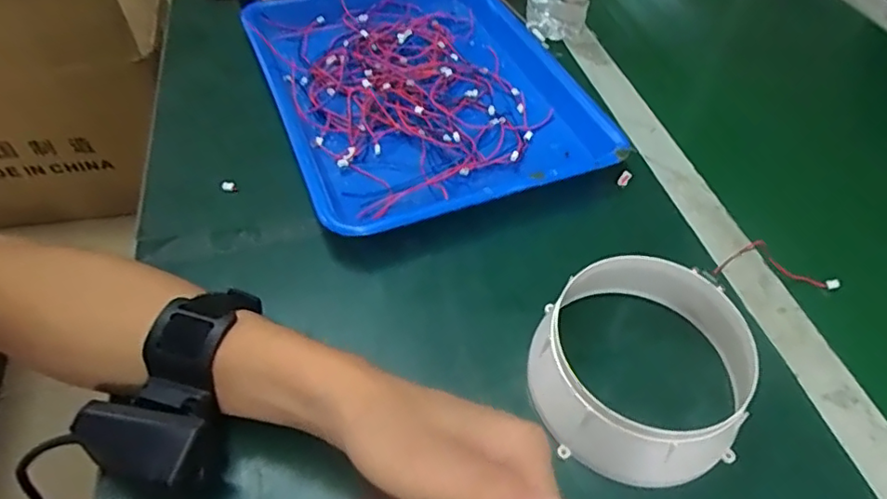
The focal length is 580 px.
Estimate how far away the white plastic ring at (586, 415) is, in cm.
33.0
